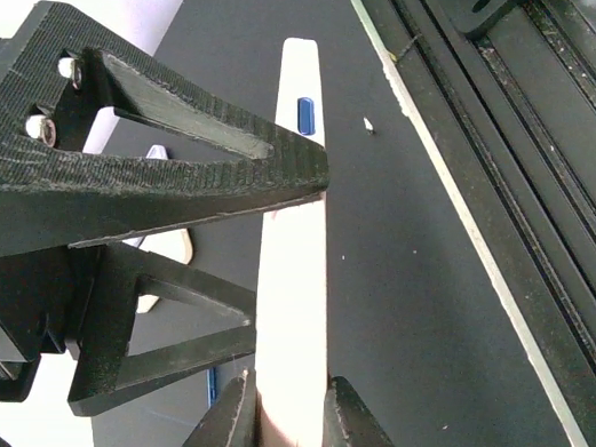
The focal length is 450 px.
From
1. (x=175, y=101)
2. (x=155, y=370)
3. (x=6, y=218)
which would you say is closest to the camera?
(x=6, y=218)

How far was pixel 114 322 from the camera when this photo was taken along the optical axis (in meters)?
0.151

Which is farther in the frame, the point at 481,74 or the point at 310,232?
the point at 481,74

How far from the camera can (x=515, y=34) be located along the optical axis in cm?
25.0

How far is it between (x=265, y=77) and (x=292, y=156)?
1.070 ft

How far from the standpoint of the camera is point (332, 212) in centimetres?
34.2

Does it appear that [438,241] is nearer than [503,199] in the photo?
No

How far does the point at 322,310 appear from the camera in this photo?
9.0 cm

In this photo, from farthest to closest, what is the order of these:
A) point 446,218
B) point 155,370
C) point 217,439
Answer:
point 446,218 → point 155,370 → point 217,439

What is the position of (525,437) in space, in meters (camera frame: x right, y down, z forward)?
(0.118, 0.111, 0.228)

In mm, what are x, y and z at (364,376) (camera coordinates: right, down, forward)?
(46, 106, 307)

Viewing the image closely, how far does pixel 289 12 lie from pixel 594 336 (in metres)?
0.337

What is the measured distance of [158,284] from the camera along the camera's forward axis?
16.7 cm

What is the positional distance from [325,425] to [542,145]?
21.5cm

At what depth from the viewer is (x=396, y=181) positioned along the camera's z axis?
30.2 centimetres

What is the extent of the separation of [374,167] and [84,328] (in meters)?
0.222

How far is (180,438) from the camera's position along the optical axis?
48.4 centimetres

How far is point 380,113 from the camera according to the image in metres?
0.316

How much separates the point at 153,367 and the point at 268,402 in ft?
0.259

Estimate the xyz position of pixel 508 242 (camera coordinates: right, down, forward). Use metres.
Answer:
(0.114, 0.011, 0.244)

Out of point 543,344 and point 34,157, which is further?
point 543,344

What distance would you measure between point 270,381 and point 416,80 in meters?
0.262

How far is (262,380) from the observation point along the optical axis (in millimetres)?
81
